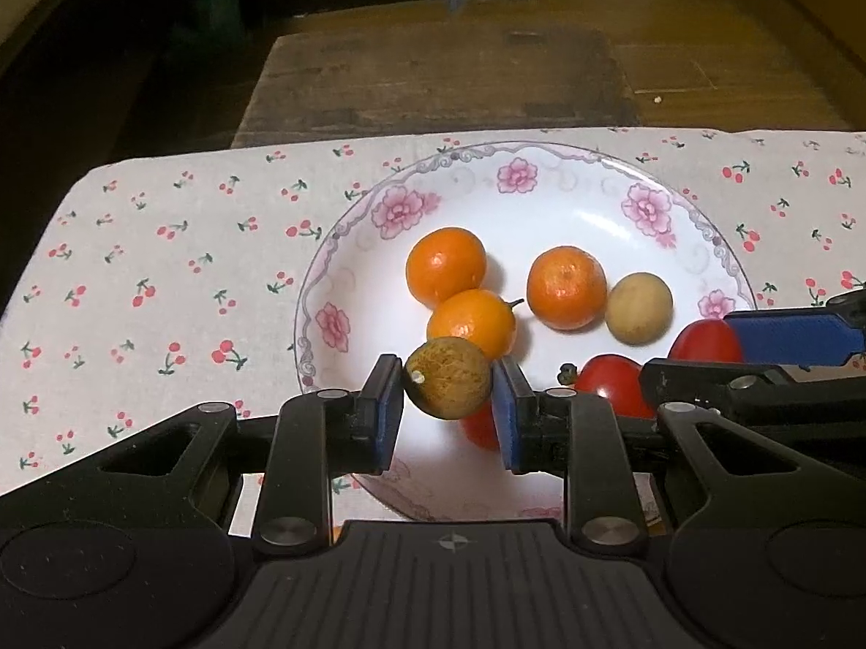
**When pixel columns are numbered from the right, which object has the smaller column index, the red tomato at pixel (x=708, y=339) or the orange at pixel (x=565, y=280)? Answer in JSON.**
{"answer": "the red tomato"}

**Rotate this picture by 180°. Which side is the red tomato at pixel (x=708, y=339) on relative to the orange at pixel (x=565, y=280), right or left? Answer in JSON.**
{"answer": "left"}

